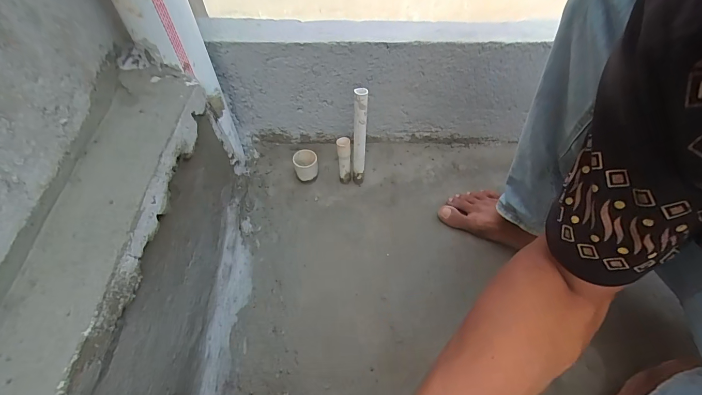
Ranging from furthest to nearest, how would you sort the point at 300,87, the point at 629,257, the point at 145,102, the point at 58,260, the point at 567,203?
the point at 300,87 > the point at 145,102 > the point at 58,260 > the point at 567,203 > the point at 629,257

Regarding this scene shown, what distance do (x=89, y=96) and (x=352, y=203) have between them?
0.430 metres

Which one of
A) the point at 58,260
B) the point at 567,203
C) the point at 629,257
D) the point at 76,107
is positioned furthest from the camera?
the point at 76,107

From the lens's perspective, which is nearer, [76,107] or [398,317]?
[76,107]

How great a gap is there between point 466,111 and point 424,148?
0.116 metres

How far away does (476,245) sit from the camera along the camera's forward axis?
592 millimetres

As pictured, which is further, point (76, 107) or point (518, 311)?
point (76, 107)

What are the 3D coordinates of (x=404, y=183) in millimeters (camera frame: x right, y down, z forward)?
(110, -28, 674)

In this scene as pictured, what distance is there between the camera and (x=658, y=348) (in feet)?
1.628

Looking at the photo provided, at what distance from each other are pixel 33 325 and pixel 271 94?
18.63 inches

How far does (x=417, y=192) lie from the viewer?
666mm

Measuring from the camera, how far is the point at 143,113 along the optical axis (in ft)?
1.367

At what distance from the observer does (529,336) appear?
0.282 metres

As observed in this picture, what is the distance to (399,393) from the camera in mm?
468

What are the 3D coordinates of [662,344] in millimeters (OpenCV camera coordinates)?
(472, 223, 495)

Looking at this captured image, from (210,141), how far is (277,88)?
0.548ft

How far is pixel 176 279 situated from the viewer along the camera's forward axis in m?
0.415

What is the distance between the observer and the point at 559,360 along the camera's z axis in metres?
0.281

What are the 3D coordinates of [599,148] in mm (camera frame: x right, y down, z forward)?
(176, -35, 231)

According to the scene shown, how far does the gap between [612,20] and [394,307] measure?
1.462 feet

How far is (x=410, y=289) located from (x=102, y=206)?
1.449 ft

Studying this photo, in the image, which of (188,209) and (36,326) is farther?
(188,209)

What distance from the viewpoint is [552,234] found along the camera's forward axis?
0.287m
